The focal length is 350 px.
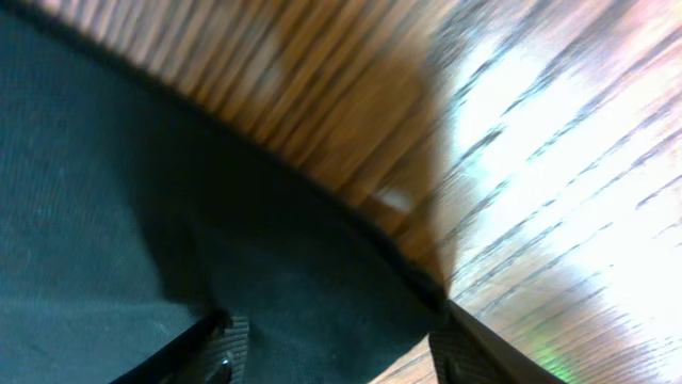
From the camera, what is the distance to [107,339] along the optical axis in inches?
4.03

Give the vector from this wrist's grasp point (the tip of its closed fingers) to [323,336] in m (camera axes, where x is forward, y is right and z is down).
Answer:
(0.005, -0.004, 0.007)

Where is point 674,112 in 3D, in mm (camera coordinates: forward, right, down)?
(67, 65, -15)

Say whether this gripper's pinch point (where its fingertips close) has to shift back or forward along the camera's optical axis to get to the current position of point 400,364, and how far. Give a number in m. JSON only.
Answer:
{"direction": "forward", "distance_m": 0.019}

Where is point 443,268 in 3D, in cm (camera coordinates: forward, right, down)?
(8.9, 2.7, 2.0)

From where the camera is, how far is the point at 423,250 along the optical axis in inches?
3.36

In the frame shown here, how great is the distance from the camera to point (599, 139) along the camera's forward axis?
7.0 cm

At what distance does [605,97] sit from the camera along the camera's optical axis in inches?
2.56

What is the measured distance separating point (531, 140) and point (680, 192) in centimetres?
4.0

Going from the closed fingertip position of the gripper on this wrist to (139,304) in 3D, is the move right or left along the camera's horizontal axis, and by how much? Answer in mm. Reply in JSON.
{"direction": "left", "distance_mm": 54}

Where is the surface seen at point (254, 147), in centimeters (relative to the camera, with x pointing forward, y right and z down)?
(6.8, -1.7, -0.8)

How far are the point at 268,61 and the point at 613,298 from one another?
0.111 meters

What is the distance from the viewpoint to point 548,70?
0.203ft

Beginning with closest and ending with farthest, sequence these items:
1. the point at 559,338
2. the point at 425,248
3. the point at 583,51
the point at 583,51
the point at 425,248
the point at 559,338

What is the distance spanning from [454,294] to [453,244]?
0.019 meters

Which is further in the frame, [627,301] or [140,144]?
[627,301]

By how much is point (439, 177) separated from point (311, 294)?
44 mm

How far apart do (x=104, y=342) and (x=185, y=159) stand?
0.074 metres

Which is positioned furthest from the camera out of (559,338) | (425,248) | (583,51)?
(559,338)

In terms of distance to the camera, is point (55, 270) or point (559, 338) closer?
point (55, 270)

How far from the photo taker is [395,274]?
8.5 centimetres

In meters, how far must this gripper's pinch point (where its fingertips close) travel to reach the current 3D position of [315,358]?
0.022

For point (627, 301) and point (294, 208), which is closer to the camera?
point (294, 208)

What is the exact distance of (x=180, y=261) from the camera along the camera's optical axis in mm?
84

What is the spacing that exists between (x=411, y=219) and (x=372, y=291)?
0.87 inches

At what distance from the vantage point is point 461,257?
87 millimetres

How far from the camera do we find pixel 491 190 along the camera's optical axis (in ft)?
0.249
